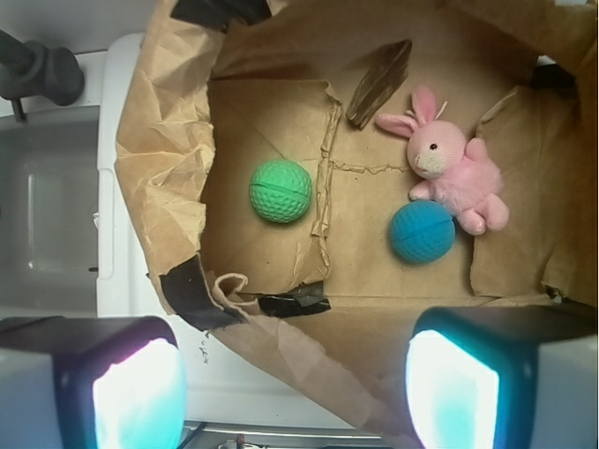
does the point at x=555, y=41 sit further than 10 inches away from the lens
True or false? false
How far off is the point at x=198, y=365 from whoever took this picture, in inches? About 8.8 inches from the camera.
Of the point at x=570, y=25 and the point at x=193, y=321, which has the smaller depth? The point at x=193, y=321 is nearer the lens.
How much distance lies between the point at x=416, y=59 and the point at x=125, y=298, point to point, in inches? It's about 10.7 inches.
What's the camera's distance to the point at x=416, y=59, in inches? I'd estimate 8.2 inches.
